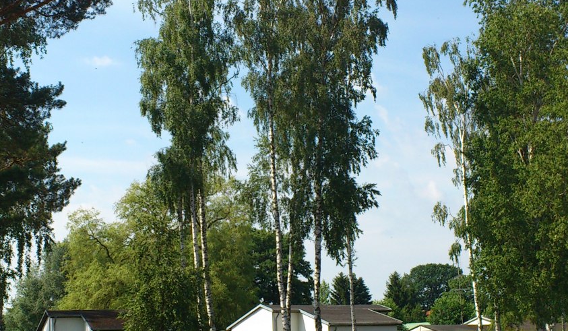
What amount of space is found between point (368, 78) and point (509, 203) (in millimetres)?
8299

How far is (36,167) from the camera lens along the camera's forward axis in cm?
1906

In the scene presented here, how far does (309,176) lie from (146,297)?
8965 millimetres

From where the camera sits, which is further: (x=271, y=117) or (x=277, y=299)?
(x=277, y=299)

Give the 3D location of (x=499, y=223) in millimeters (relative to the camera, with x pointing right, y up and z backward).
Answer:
(8835, -2395, -31746)

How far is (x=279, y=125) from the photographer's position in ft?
110

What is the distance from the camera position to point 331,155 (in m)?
32.5

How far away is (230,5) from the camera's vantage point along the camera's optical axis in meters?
33.3

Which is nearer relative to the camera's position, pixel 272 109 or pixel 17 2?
pixel 17 2

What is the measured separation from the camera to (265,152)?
35497 millimetres

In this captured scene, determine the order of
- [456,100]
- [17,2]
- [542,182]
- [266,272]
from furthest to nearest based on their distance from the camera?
1. [266,272]
2. [456,100]
3. [542,182]
4. [17,2]

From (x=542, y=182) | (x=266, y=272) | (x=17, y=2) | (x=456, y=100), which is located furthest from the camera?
(x=266, y=272)

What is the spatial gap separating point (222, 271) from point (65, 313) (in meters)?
11.9

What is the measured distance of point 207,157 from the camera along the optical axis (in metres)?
34.1

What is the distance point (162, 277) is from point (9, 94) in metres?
12.2

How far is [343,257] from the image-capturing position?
36.7 metres

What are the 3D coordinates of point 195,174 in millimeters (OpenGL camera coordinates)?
(-3725, -395, -31571)

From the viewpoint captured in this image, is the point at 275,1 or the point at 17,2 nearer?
the point at 17,2

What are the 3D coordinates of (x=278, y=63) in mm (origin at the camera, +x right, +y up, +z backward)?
(-256, 4453, -33512)

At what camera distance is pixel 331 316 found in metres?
47.0

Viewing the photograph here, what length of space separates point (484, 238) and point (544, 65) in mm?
8314

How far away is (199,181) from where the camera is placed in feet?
104

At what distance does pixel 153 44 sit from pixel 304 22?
6.51 meters
